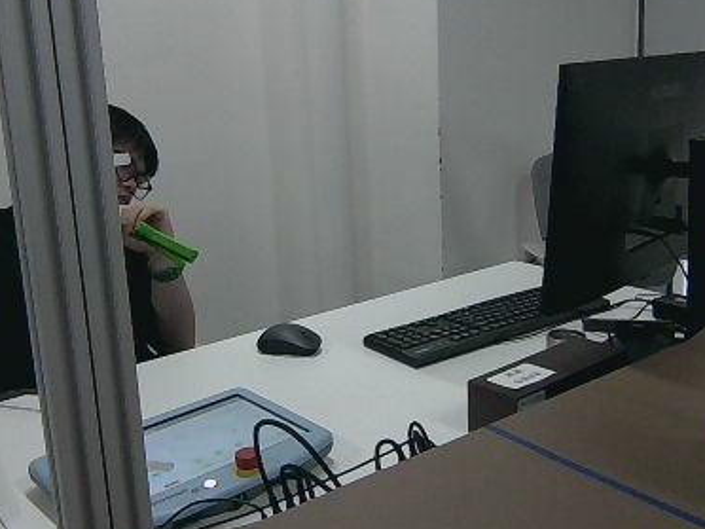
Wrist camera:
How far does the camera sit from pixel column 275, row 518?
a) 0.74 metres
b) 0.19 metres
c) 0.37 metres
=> a) 0.74 metres
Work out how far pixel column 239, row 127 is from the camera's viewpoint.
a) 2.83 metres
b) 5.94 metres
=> a) 2.83 metres
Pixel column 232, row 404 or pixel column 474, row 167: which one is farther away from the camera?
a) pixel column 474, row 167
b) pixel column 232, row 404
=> a) pixel column 474, row 167
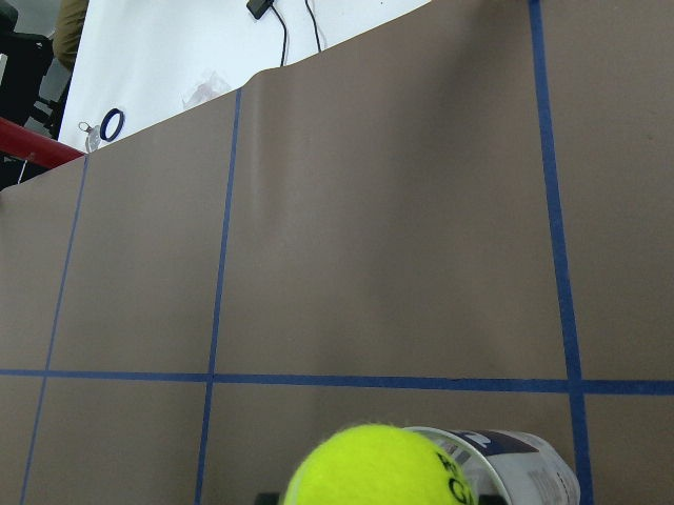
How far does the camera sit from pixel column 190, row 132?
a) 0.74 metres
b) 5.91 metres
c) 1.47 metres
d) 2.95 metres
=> a) 0.74 metres
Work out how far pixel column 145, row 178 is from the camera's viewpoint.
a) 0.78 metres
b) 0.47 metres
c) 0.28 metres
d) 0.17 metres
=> a) 0.78 metres
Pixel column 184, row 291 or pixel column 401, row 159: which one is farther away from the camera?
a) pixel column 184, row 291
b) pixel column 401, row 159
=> a) pixel column 184, row 291
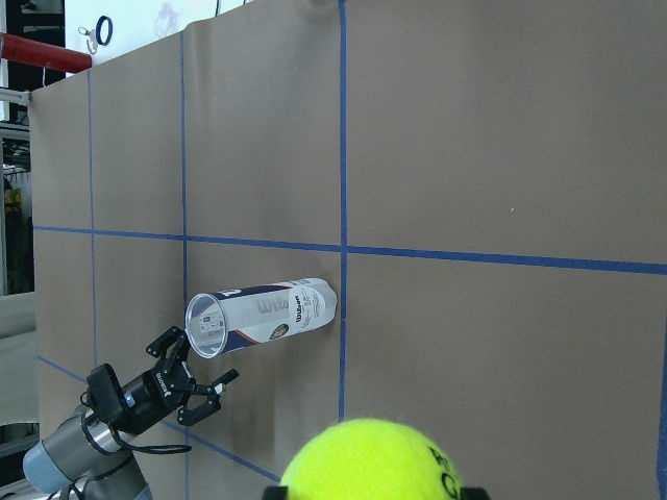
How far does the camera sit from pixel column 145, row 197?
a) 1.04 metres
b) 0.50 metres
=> a) 1.04 metres
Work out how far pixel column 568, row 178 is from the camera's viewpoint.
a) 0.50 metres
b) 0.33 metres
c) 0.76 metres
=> a) 0.50 metres
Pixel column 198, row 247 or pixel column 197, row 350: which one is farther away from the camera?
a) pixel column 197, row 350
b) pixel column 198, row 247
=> b) pixel column 198, row 247
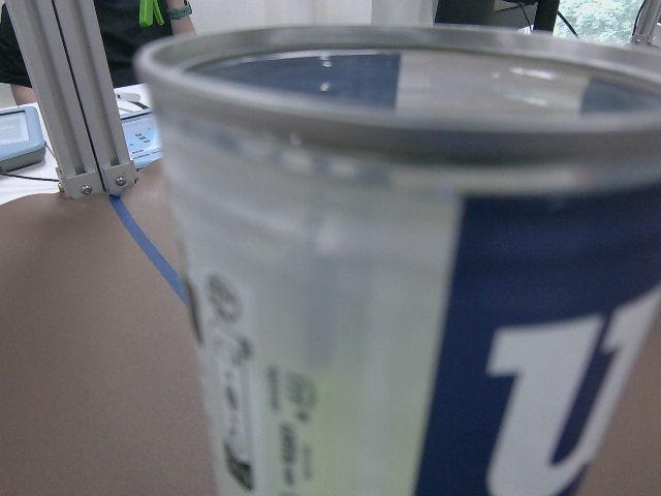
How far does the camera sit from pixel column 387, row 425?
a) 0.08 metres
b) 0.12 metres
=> b) 0.12 metres
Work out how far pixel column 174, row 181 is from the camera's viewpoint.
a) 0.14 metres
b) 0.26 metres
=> a) 0.14 metres
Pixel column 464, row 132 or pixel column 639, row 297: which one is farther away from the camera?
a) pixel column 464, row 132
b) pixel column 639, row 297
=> b) pixel column 639, row 297
